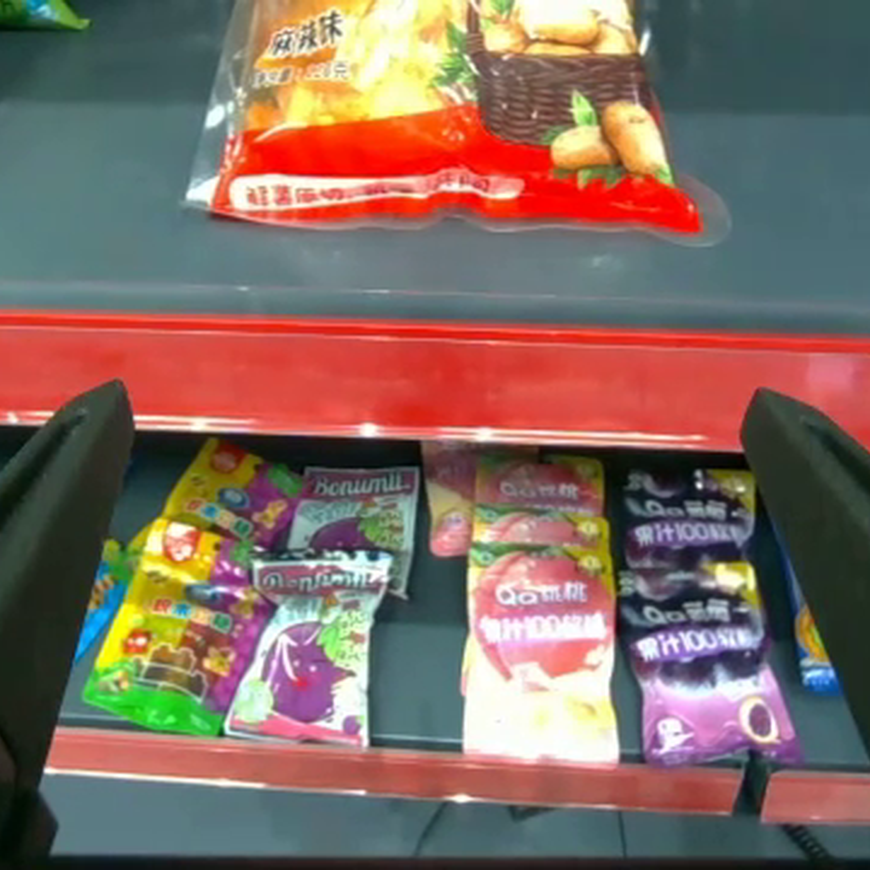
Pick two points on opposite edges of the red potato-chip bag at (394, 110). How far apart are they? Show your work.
Actual span: about 16.4 cm
Endpoints: (212, 104), (661, 120)
Span in the image = sqrt((661 - 212)^2 + (120 - 104)^2) = 449 px
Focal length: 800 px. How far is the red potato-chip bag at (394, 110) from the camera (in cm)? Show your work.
Distance from the camera = focal length * actual span / span in the image = 800 * 16.4 / 449 = 29.2 cm
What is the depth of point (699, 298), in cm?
26.3
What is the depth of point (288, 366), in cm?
26.6
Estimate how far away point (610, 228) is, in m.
0.289
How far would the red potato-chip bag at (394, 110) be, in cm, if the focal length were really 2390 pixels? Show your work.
Distance from the camera = focal length * actual span / span in the image = 2390 * 16.4 / 449 = 87.3 cm
